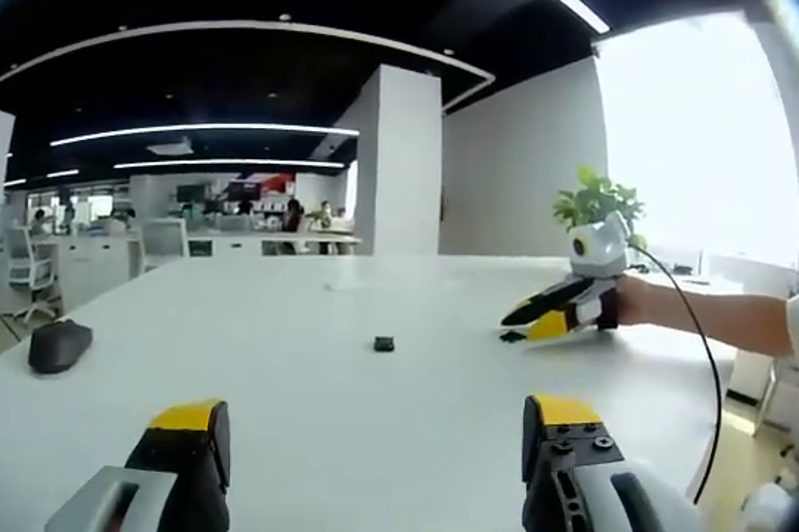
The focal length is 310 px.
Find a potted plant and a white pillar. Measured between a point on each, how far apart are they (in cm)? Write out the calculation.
Potted plant: pixel (585, 205), depth ≈ 86.5 cm
White pillar: pixel (397, 109), depth ≈ 284.3 cm
Difference in the image plane ≈ 136.3 cm
Depth difference = 284.3 - 86.5 = 197.8 cm
Straight-line distance = √(difference in the image plane² + depth difference²) = √(136.3² + 197.8²) = 240.2 cm
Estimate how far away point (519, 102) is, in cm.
269.2
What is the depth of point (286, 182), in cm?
508.0
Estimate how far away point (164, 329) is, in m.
0.283
